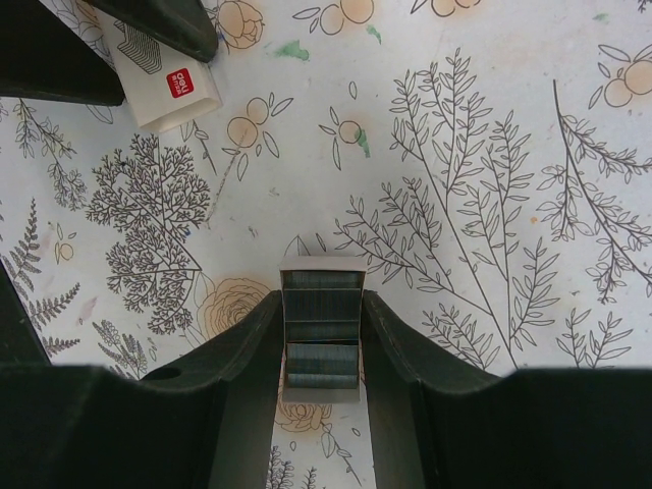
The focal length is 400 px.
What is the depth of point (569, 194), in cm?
13.5
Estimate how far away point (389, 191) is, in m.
0.147
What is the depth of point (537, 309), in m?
0.144
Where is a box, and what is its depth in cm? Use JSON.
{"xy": [322, 287], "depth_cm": 13.7}
